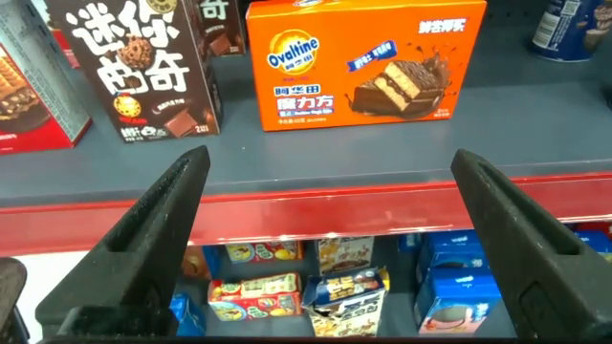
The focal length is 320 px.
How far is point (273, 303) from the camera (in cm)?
50.7
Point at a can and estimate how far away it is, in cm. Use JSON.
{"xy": [575, 25], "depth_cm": 34.7}
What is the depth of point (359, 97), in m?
0.269
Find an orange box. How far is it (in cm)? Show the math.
Location: (360, 60)
Edges: (253, 65), (467, 65)
Size in pixels = 467 - 253 = 214 px
True size ≈ 17.2 cm
Depth = focal length * true size / size in pixels = 320 * 17.2 / 214 = 25.7 cm
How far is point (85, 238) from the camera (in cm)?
23.9
